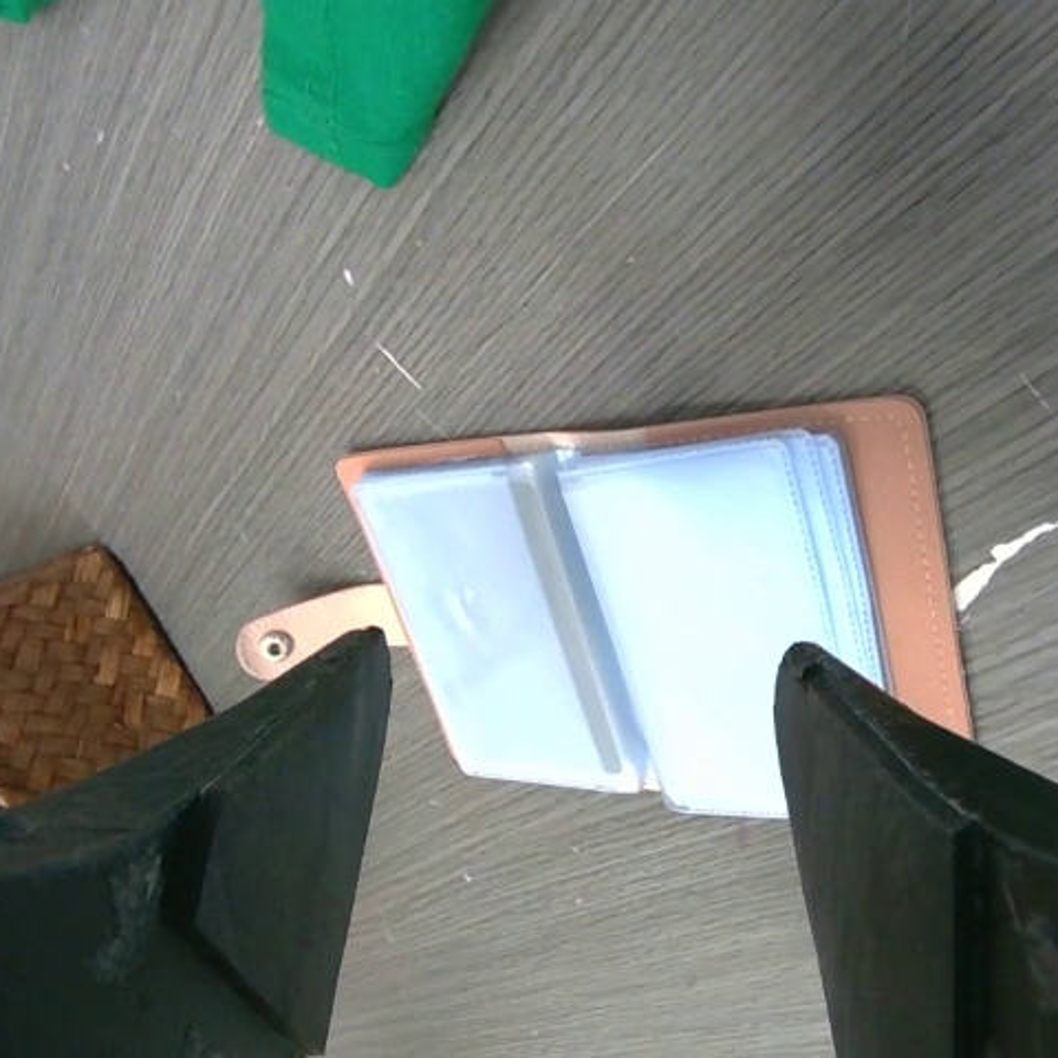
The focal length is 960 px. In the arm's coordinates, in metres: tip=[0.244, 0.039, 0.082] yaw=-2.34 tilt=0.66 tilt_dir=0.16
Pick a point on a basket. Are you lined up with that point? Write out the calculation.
Basket: at (27, 684)
Going straight down, the gripper lands at: (736, 509)
Error right in the picture ≈ -0.242 m
Error up in the picture ≈ -0.114 m
Picture right, in the arm's axes = (cos(yaw), sin(yaw)) = (cos(-2.34), sin(-2.34)) = (-0.696, -0.718)
Picture up, in the arm's axes = (-sin(yaw), cos(yaw)) = (0.718, -0.696)
Move = error right × picture right + error up × picture up = -0.242 × (-0.696, -0.718) + (-0.114) × (0.718, -0.696) = (0.087, 0.253) m
Goal = tip + move = (0.244, 0.039) + (0.087, 0.253) = (0.331, 0.292) m
Length of the move = √(0.087² + 0.253²) = 0.268 m
Lined up (within 0.02 m)? 0.268 ≥ 0.02, so no
